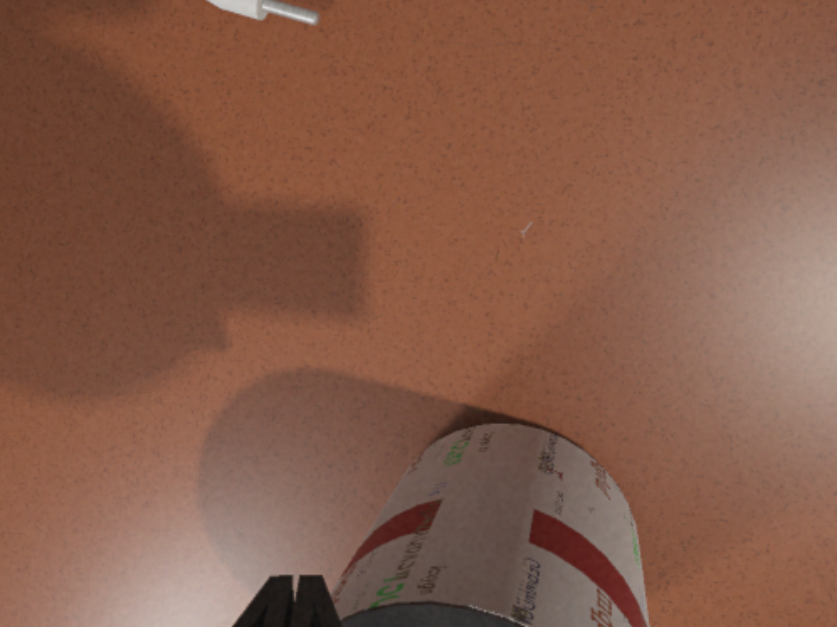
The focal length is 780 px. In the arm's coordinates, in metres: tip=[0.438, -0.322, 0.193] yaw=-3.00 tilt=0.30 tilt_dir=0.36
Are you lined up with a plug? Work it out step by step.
Plug: pixel (251, 0)
Going straight down, the gripper lands at: (431, 398)
Error right in the image ~ -0.052 m
Error up in the image ~ 0.119 m
Image right, in the arm's axes = (cos(yaw), sin(yaw)) = (cos(-3.00), sin(-3.00)) = (-0.990, -0.141)
Image up, in the arm's axes = (-sin(yaw), cos(yaw)) = (0.141, -0.990)
Move = error right * image right + error up * image up = -0.052 * (-0.990, -0.141) + 0.119 * (0.141, -0.990) = (0.068, -0.110) m
New position = tip + move = (0.438, -0.322) + (0.068, -0.110) = (0.506, -0.432) m
Length of the move = sqrt(0.068**2 + (-0.110)**2) = 0.129 m
Lined up (within 0.02 m)? 0.129 >= 0.02, so no
